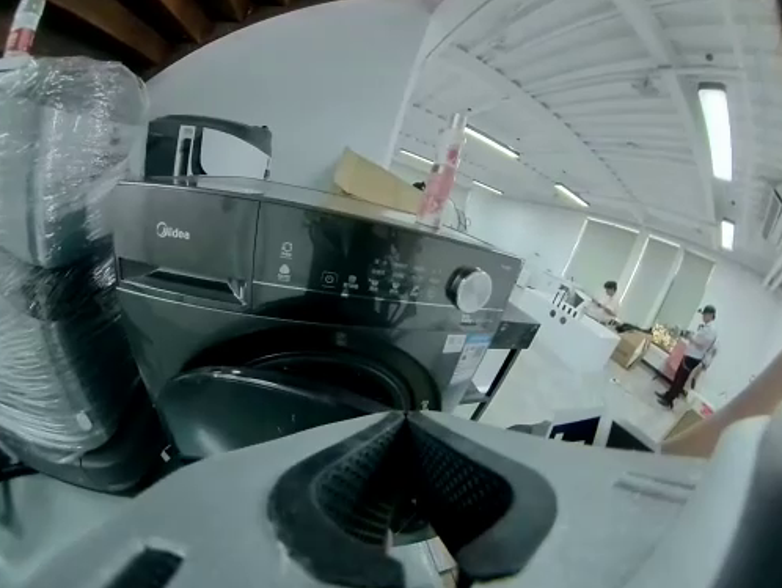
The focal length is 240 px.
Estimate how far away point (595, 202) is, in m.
4.21
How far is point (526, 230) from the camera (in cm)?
569.9
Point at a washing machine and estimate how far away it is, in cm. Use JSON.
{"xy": [280, 308], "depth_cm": 26.2}
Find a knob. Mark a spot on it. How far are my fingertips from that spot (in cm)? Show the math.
Where the fingertips would meet: at (419, 404), depth: about 11.0 cm
Knob: at (468, 290), depth: about 32.4 cm
Forward = object depth - fingertip depth = 32.4 - 11.0 = 21.4 cm
Right of the fingertips: about 8.3 cm
Down from the fingertips: about -6.1 cm
Straight-line distance = sqrt(forward^2 + right^2 + down^2) = sqrt(21.4^2 + 8.3^2 + (-6.1)^2) = 23.7 cm
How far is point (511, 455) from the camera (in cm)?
6.7
